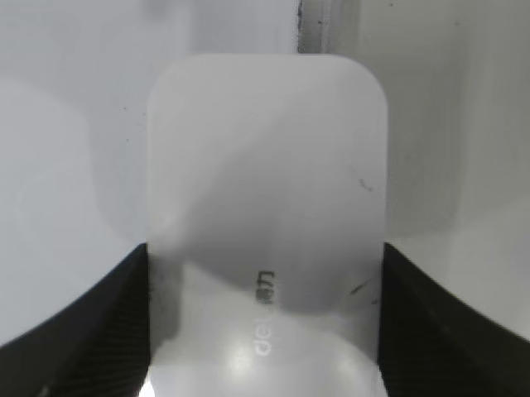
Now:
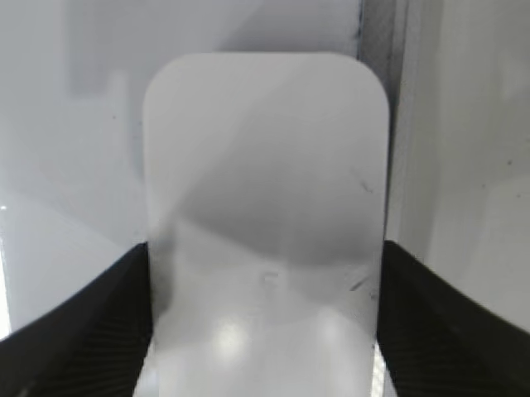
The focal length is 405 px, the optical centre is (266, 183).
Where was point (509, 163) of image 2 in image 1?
[404, 157]
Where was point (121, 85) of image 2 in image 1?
[131, 87]
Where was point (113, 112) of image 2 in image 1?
[123, 106]
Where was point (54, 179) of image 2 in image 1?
[75, 153]
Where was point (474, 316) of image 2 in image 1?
on the gripper
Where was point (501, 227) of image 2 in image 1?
[400, 204]
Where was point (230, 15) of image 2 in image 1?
[211, 43]
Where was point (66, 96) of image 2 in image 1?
[91, 92]
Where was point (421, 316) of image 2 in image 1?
on the gripper
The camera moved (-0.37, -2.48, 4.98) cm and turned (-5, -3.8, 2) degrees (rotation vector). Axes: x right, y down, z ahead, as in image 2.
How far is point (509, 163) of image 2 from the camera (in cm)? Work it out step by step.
Same point in image 1: (404, 157)
Lens distortion: small
With the camera's turn undone = (404, 157) rotated by (5, 3.8, -2) degrees = (435, 115)
Disparity in x = 435 − 509 = -74 px
Pixels from centre = 435 − 266 = 169 px
Depth = (focal length × move right − pixels from centre × move ahead) ÷ disparity = (405 × (-0.37) − 169 × 4.98) ÷ (-74) = (-149.85 − 841.62) ÷ (-74) = -991.47 ÷ (-74) = 13.4 cm
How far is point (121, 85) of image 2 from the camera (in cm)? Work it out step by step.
Same point in image 1: (131, 87)
Lens distortion: small
With the camera's turn undone = (131, 87) rotated by (5, 3.8, -2) degrees = (154, 56)
Disparity in x = 154 − 121 = 33 px
Pixels from centre = 154 − 266 = -112 px
Depth = (focal length × move right − pixels from centre × move ahead) ÷ disparity = (405 × (-0.37) − (-112) × 4.98) ÷ 33 = (-149.85 − (-557.76)) ÷ 33 = 407.91 ÷ 33 = 12.4 cm
